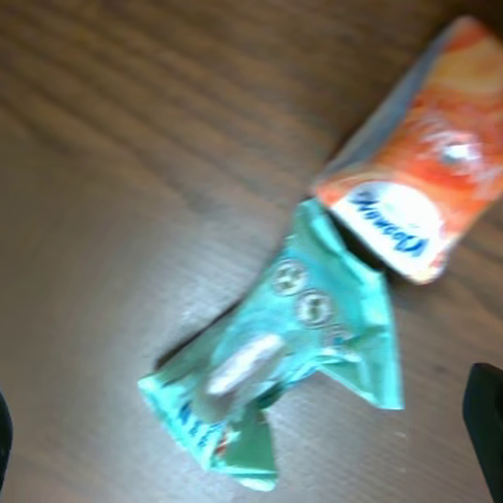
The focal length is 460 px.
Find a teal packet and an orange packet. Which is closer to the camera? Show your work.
Teal packet: pixel (308, 326), depth: about 16.0 cm
Orange packet: pixel (475, 120), depth: about 13.5 cm
Comparison: 13.5 < 16.0
Closer to the camera: orange packet
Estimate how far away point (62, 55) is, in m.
0.209
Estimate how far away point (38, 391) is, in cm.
26.0
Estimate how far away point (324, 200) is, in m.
0.158
